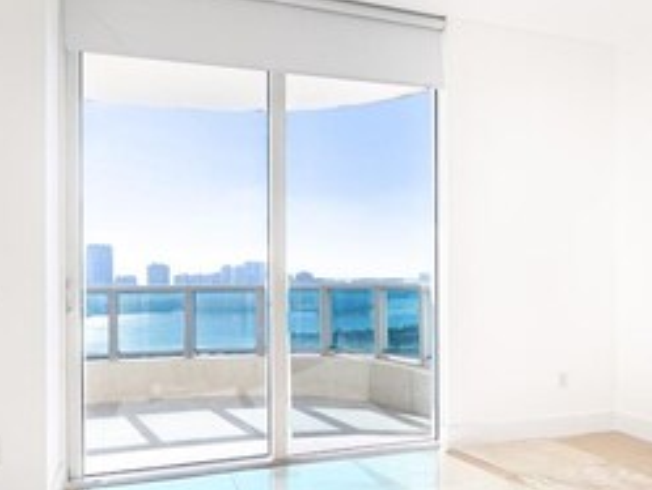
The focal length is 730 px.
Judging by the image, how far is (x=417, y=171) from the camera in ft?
16.7

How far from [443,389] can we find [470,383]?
7.4 inches

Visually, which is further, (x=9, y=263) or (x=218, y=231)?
(x=218, y=231)

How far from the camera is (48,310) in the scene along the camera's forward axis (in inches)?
145

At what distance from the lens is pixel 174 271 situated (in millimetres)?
4683

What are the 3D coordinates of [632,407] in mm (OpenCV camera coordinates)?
(2239, 1189, 4912)

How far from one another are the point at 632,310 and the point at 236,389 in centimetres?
283

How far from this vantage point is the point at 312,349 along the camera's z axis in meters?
4.82

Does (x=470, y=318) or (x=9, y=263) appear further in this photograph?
(x=470, y=318)

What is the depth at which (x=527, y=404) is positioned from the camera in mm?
4973

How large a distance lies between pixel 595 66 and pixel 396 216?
75.2 inches

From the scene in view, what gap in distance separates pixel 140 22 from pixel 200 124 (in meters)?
0.64

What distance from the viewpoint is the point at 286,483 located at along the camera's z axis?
4237 millimetres

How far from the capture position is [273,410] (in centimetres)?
467

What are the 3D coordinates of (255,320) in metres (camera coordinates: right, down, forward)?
(-0.40, 0.49, 4.70)

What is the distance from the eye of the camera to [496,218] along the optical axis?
5.00m

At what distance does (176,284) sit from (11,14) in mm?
1728

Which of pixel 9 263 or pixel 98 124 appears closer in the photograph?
pixel 9 263

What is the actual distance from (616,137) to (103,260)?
3.61 meters

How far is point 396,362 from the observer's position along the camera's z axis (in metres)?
5.29

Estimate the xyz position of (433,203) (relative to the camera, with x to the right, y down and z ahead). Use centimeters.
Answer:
(77, -28, 504)
